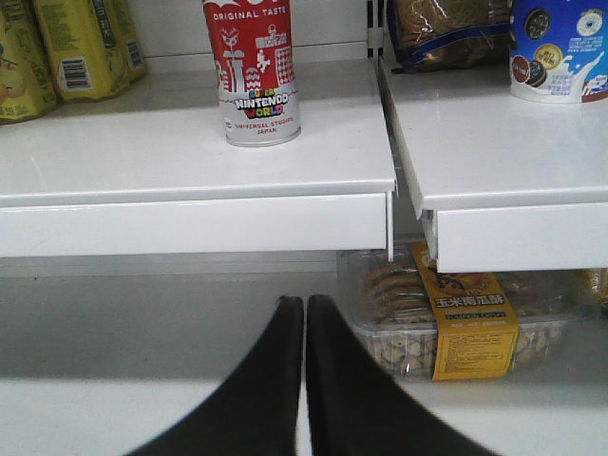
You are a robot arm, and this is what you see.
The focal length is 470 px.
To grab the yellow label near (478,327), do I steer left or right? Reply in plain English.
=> The yellow label near (478,327) lies to the gripper's right.
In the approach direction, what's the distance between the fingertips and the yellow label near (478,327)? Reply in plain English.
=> In the gripper's forward direction, the gap from the tips to the yellow label near (478,327) measures 10.5 in.
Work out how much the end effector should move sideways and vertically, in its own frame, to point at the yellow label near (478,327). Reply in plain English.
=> The in-plane displacement from the gripper axis to the yellow label near (478,327) amounts to 6.5 in right and 7.2 in down.
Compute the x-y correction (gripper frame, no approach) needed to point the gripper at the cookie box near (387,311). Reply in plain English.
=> To center the cookie box near (387,311) on the tool axis, the gripper moves 3.5 in right and 7.5 in down.
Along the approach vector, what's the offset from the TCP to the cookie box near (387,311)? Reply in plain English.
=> For the fingertips to be even with the cookie box near (387,311), the arm must advance 11.9 in.
